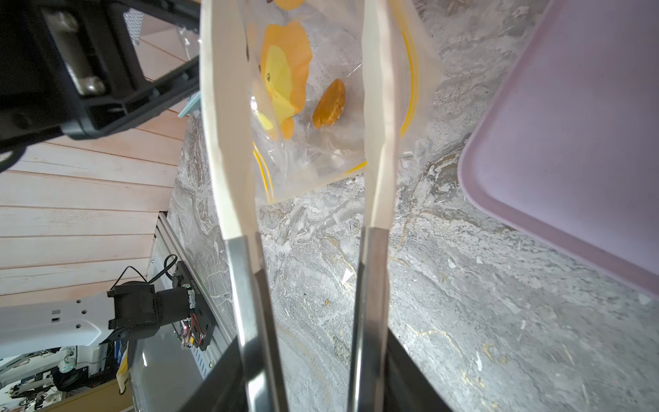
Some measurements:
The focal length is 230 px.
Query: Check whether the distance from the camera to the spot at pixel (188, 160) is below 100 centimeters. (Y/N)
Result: Y.
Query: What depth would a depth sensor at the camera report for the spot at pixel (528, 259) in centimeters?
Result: 16.1 centimeters.
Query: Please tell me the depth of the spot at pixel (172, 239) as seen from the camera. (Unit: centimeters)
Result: 62.0 centimeters.
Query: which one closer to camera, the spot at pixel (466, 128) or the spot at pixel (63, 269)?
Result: The spot at pixel (466, 128).
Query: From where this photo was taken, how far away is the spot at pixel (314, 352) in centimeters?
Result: 28.4 centimeters.
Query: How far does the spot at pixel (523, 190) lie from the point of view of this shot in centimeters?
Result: 16.3 centimeters.
